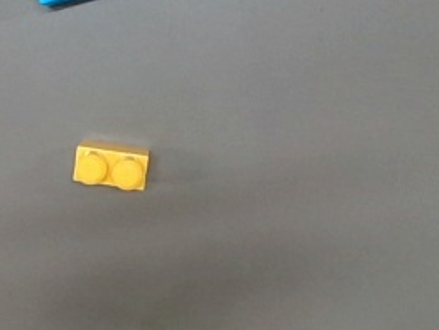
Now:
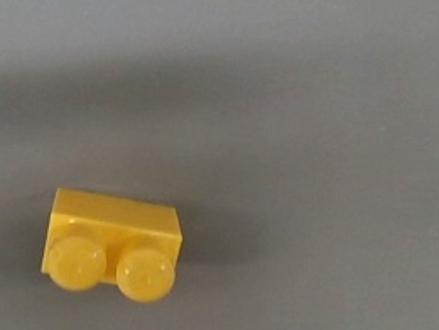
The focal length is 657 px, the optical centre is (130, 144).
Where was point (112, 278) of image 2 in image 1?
[111, 182]
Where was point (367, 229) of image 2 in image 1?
[262, 158]
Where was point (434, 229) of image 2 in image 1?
[303, 156]
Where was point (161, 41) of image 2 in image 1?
[133, 54]
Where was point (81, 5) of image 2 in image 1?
[89, 38]
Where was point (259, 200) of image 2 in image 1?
[196, 142]
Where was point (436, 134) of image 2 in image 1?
[295, 99]
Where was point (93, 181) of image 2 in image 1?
[101, 135]
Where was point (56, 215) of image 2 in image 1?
[79, 148]
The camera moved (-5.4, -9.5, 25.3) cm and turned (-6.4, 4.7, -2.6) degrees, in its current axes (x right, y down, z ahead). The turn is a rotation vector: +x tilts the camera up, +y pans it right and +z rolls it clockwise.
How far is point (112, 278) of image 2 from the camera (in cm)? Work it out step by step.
In image 1: (111, 182)
Lens distortion: small
Corrected for the turn = (111, 182) rotated by (6.4, -4.7, 2.6) degrees = (57, 106)
Disparity in y = 106 - 278 = -172 px
Pixels from centre = 106 - 144 = -38 px
Depth = (focal length * move down - pixels from centre * move ahead) / disparity = (657 * (-9.5) - (-38) * 25.3) / (-172) = (-6241.5 - (-961.4)) / (-172) = -5280.1 / (-172) = 30.7 cm
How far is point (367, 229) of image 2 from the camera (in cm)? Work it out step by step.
In image 1: (262, 158)
Lens distortion: small
Corrected for the turn = (262, 158) rotated by (6.4, -4.7, 2.6) degrees = (208, 89)
Disparity in x = 208 - 367 = -159 px
Pixels from centre = 208 - 130 = 78 px
Depth = (focal length * move right - pixels from centre * move ahead) / disparity = (657 * (-5.4) - 78 * 25.3) / (-159) = (-3547.8 - 1973.4) / (-159) = -5521.2 / (-159) = 34.7 cm
